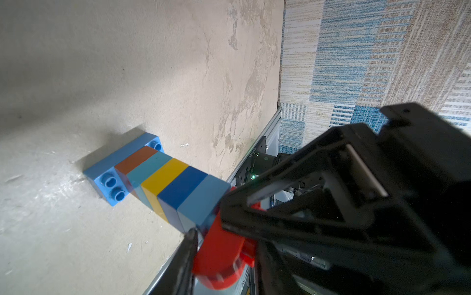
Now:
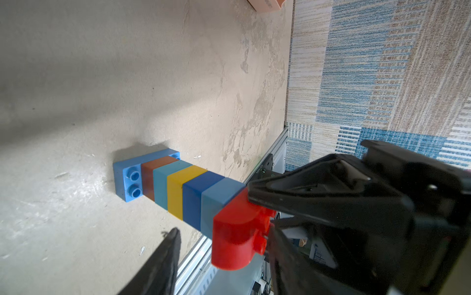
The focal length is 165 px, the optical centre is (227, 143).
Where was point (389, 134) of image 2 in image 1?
hidden
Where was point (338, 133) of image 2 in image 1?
[332, 112]
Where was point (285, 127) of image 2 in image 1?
[279, 108]
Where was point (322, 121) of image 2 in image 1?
[316, 101]
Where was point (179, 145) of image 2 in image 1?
[162, 134]
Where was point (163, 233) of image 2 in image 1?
[152, 227]
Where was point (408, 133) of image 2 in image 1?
hidden
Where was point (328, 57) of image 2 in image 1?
[324, 30]
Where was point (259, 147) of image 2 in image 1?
[252, 130]
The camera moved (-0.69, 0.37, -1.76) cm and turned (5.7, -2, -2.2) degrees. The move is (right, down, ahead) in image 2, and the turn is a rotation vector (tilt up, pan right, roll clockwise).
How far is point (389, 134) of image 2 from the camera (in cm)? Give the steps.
Same point in image 1: hidden, so can't triangulate
Depth ≈ 51.7 cm
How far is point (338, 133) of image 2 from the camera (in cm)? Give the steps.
Same point in image 1: (332, 112)
Lens distortion: small
Corrected for the turn = (332, 112) rotated by (-5.7, 2, 2.2) degrees = (340, 132)
Parallax in x = 340 − 338 = 2 px, too small to triangulate
Depth ≈ 59.7 cm
